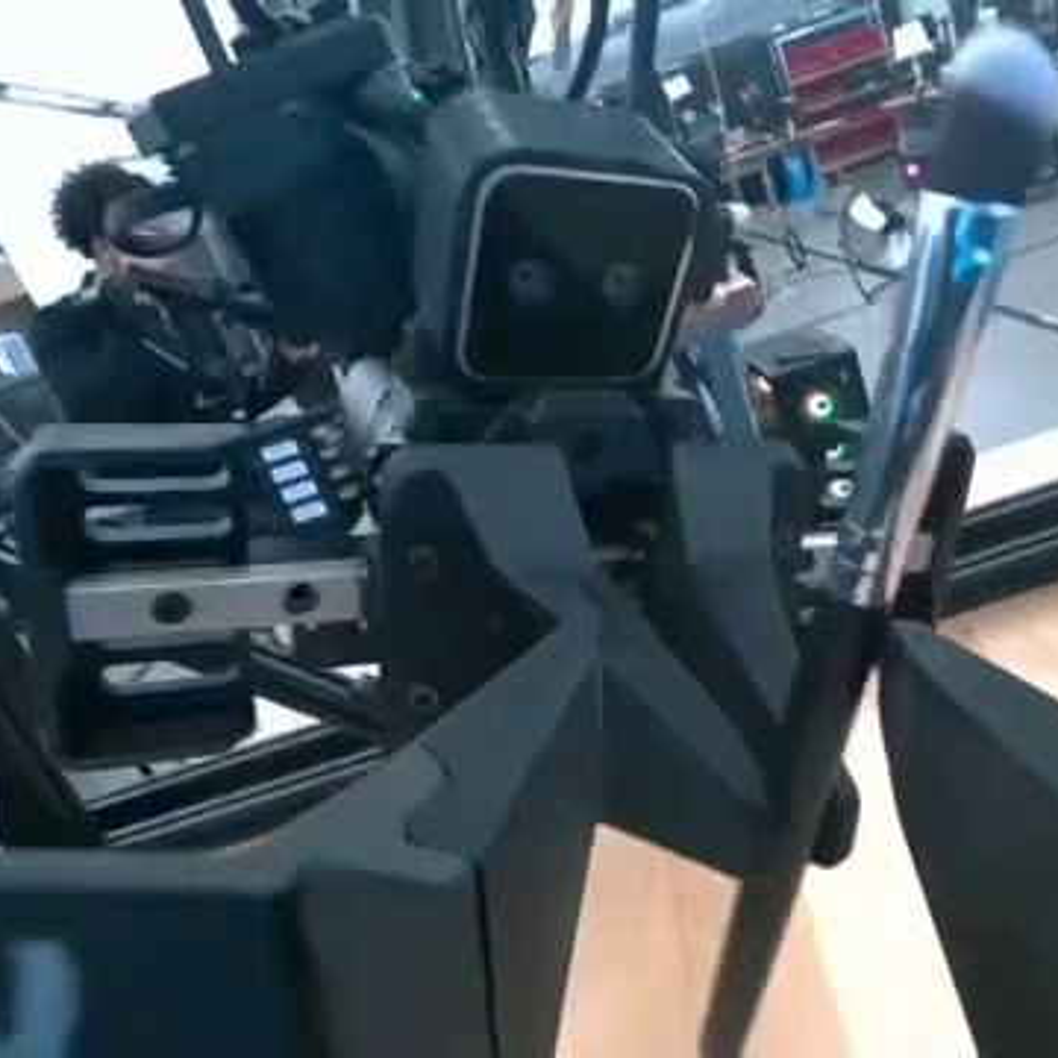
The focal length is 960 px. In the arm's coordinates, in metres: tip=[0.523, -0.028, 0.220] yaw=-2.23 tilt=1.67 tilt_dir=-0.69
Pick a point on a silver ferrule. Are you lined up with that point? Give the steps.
Silver ferrule: at (959, 233)
Where the gripper would land if lowered vertically: (778, 829)
Error right in the image ≈ 0.032 m
Error up in the image ≈ -0.012 m (measured parallel to the ground, though from here the point appears above the landing spot)
Image right, in the arm's axes = (cos(yaw), sin(yaw)) = (cos(-2.23), sin(-2.23)) = (-0.612, -0.790)
Image up, in the arm's axes = (-sin(yaw), cos(yaw)) = (0.790, -0.612)
Move = error right * image right + error up * image up = 0.032 * (-0.612, -0.790) + (-0.012) * (0.790, -0.612) = (-0.029, -0.018) m
Goal = tip + move = (0.523, -0.028) + (-0.029, -0.018) = (0.494, -0.046) m
Distance to move = sqrt((-0.029)^2 + (-0.018)^2) = 0.034 m
Lined up (within 0.02 m)? 0.034 >= 0.02, so no
